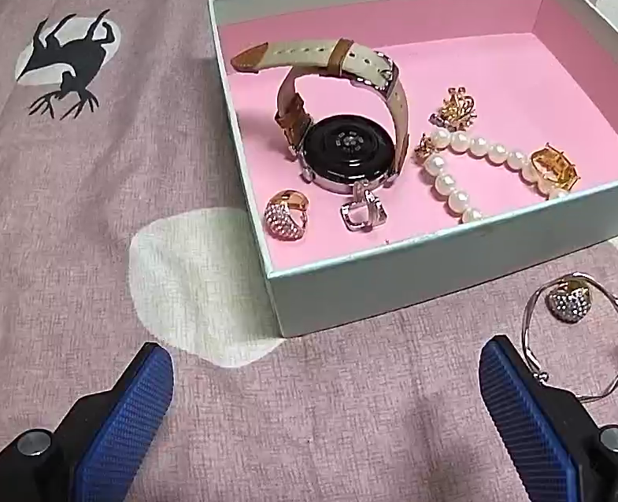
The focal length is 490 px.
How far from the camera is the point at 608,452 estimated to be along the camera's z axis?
68mm

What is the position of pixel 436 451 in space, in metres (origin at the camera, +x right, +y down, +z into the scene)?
(0.042, 0.068, 0.148)

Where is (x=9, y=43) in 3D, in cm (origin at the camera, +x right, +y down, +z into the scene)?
(-19.3, -12.7, 24.3)

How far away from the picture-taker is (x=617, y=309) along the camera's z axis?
170mm

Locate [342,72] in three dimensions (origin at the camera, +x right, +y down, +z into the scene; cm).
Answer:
(1.1, -6.3, 16.2)

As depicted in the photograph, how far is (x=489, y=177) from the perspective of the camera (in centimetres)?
20.6

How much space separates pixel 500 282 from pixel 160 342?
129mm

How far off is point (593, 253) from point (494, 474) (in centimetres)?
10.5

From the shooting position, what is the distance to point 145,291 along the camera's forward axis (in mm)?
171

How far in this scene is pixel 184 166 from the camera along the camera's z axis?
0.204 meters

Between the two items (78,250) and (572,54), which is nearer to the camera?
(78,250)

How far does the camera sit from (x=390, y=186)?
8.05 inches

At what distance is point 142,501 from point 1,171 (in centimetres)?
16.2

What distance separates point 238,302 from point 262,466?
0.197 feet

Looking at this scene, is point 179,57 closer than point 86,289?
No

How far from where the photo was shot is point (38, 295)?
0.167 metres

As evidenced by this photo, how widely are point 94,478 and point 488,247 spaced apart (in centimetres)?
13.0

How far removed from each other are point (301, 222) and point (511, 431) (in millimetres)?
120

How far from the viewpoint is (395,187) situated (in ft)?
0.669

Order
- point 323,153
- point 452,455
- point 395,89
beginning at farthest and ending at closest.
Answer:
point 323,153, point 395,89, point 452,455

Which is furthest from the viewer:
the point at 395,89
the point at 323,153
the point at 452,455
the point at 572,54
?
the point at 572,54

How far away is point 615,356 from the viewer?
0.528 ft

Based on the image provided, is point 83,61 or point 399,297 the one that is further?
point 83,61
